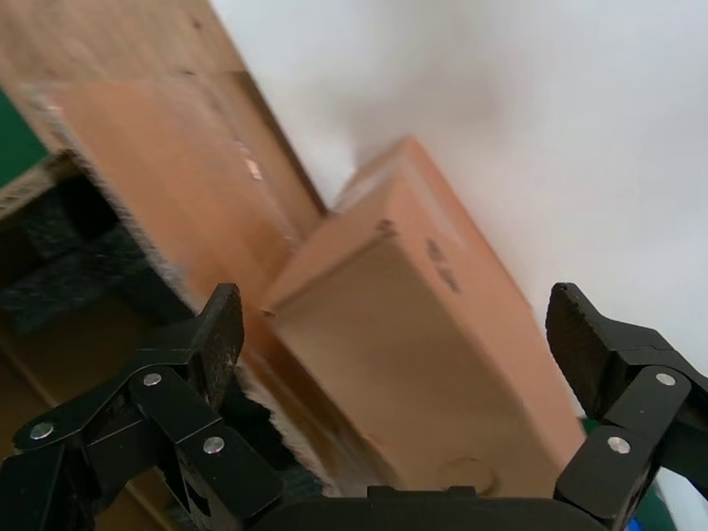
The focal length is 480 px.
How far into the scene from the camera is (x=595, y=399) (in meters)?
0.124

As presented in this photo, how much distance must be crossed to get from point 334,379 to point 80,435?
10.8 cm

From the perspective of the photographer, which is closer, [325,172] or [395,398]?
[395,398]

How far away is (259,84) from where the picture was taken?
352 millimetres

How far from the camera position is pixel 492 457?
0.198 meters

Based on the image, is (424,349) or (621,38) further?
(621,38)

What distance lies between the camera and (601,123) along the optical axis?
1.138 feet

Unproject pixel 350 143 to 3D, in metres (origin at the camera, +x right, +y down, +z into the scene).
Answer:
(-0.003, -0.092, 0.365)

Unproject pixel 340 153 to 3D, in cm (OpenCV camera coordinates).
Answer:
(-1.1, -8.6, 36.9)

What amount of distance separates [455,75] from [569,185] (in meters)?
0.122

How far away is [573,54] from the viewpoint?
0.329 meters

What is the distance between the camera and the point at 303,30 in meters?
0.334

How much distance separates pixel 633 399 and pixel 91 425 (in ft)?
0.358

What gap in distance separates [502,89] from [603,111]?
74mm

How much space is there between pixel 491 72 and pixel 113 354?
0.439 meters

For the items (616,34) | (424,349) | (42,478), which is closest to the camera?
(42,478)

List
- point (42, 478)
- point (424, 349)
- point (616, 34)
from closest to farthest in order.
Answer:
point (42, 478) → point (424, 349) → point (616, 34)

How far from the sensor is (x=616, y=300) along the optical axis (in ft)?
1.345

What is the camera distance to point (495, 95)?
1.128ft

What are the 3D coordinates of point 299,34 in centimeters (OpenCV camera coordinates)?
(-3.8, -16.0, 33.5)

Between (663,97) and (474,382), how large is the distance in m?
0.281

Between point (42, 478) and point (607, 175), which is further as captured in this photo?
point (607, 175)

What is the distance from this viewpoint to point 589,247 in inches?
15.36
